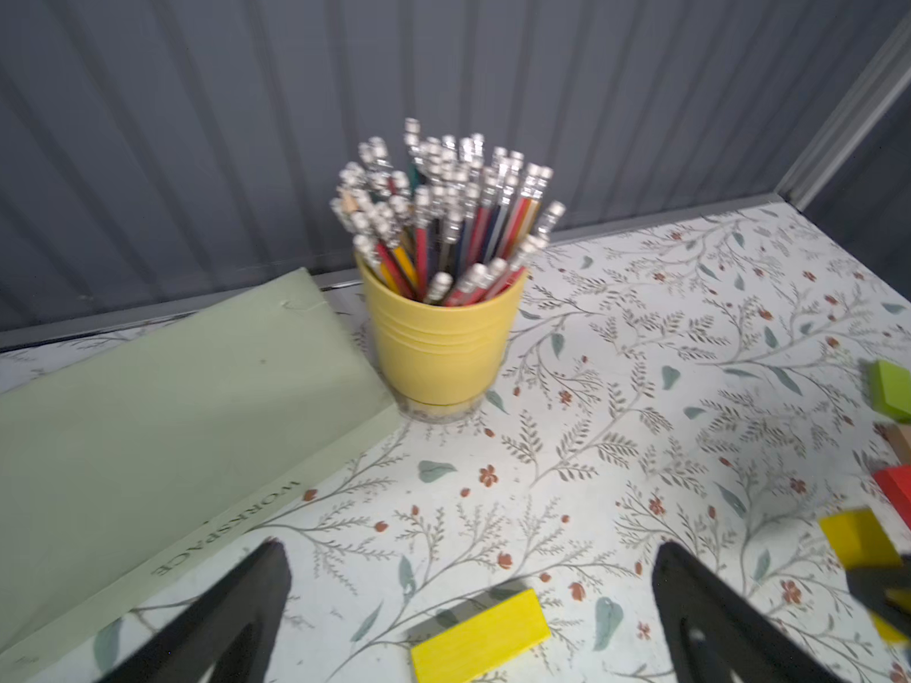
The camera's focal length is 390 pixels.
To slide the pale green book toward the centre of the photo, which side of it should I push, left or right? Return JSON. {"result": "left"}
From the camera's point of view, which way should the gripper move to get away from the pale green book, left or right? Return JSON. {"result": "right"}
